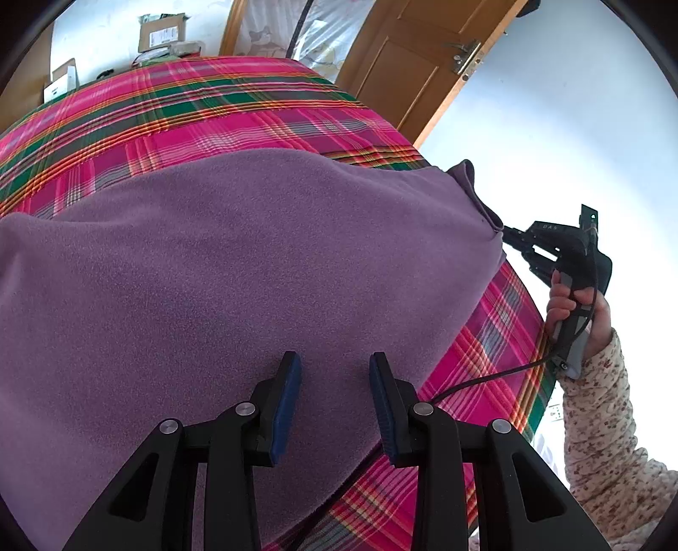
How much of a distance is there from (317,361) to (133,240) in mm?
114

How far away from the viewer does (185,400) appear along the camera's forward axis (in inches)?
3.58

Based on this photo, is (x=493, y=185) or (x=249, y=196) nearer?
(x=249, y=196)

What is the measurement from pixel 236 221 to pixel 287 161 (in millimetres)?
59

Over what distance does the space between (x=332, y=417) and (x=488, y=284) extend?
203 millimetres

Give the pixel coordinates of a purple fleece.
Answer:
(237,271)

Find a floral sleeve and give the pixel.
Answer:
(601,428)

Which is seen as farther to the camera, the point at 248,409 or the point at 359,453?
the point at 359,453

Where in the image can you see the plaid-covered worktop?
[220, 110]

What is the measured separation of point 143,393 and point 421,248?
0.196m

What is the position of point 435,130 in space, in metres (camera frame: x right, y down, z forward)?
(0.516, -0.852, 1.120)

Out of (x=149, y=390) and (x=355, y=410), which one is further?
(x=355, y=410)

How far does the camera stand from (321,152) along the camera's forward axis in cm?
22.7

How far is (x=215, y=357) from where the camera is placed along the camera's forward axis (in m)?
0.103

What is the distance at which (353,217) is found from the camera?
0.169 meters

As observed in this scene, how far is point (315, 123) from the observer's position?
25.9 centimetres

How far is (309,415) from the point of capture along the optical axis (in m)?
0.108

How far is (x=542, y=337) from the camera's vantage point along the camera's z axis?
228 mm

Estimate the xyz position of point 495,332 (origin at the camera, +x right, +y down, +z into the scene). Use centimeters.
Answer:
(13.9, 3.6, 19.8)

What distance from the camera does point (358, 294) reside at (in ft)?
0.479
